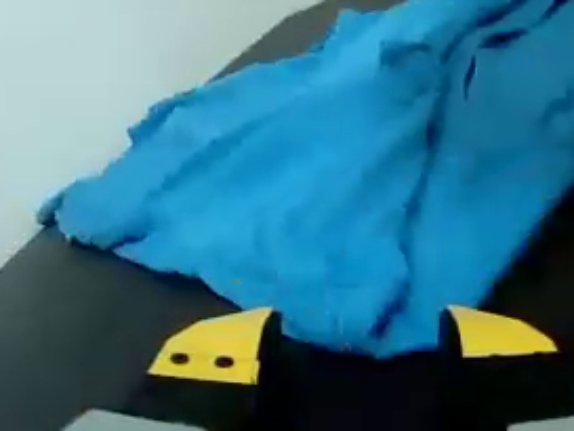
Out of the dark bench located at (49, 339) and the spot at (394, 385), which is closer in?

the spot at (394, 385)

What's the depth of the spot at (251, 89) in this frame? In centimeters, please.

~47.7 centimeters

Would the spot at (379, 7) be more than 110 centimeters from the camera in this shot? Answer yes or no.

no

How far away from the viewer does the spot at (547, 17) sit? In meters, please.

~0.231 meters

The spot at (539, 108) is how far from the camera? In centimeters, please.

~16.7 centimeters

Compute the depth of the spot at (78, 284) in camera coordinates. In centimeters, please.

~32.8 centimeters

